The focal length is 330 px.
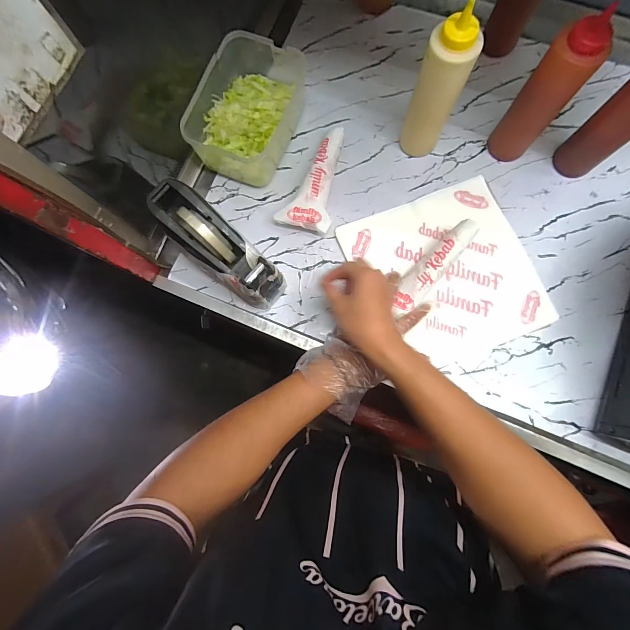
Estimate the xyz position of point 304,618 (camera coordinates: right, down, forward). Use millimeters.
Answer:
(-7, 195, 208)

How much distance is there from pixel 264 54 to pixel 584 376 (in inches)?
26.80

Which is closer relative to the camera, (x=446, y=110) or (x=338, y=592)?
(x=338, y=592)

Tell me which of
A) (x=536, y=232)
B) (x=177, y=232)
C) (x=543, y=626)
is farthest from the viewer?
(x=536, y=232)

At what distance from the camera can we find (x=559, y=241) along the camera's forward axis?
19.89 inches

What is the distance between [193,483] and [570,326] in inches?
21.20

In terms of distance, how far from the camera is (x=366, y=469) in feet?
1.35

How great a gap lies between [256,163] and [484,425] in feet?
1.51

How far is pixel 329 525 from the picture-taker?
310 mm

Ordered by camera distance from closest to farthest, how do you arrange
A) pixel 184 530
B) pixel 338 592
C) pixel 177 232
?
pixel 338 592, pixel 184 530, pixel 177 232

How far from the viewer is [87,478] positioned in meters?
1.11

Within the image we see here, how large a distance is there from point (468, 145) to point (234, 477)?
593 mm

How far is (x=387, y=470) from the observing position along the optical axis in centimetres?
41.5

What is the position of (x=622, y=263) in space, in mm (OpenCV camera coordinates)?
(455, -76, 492)

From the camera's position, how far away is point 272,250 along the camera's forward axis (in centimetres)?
52.2

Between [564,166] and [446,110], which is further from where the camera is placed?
[564,166]

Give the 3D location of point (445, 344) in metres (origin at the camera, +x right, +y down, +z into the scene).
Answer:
(0.193, 0.043, 0.487)

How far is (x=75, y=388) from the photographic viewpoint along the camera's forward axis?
1031 millimetres

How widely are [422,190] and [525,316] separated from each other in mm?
248

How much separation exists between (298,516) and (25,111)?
1.443 ft

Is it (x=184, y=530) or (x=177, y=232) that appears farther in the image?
(x=177, y=232)

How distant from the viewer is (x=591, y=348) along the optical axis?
0.48m

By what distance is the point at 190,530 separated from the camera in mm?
300
